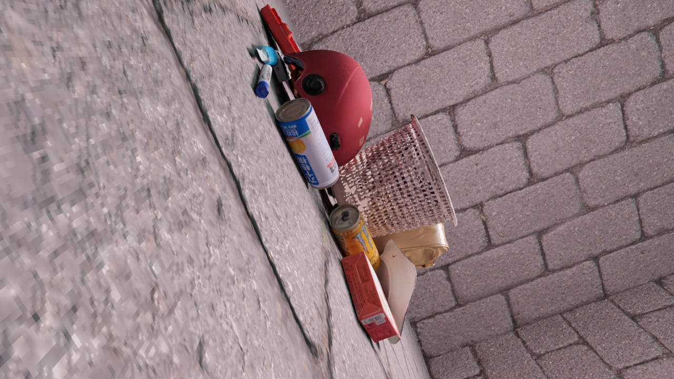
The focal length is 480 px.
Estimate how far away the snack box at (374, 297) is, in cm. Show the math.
Edge pixels: (357, 253), (392, 343)
True span ≈ 15.9 cm
Span in pixels = √((392 - 357)² + (343 - 253)²) = 97 px
Distance = focal length · true span / span in pixels = 480 · 15.9 / 97 = 78.7 cm
